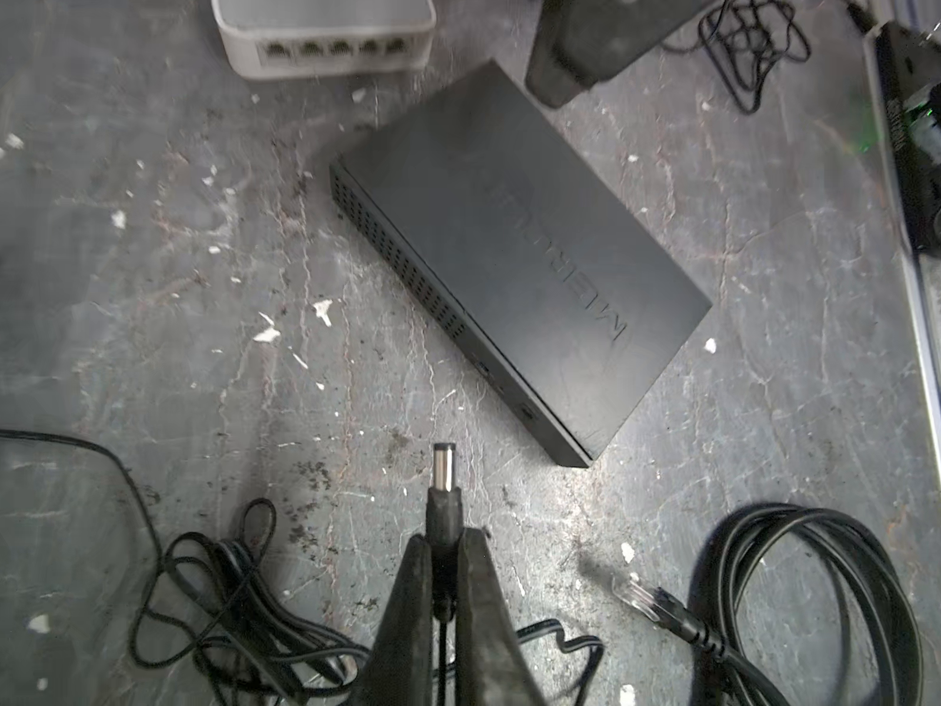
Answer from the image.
Input: Is the measured width of the black switch at [524, 256] above 200 millimetres? (yes/no)
Output: No
Input: If a person carried the black switch at [524, 256] to the plug at [443, 474], would they be moving it farther from the camera or closer to the camera?
Output: Closer
Input: The black switch at [524, 256] doesn't move. Which direction in the frame, up or down, does the plug at [443, 474] have to travel to reach it?
Output: Up
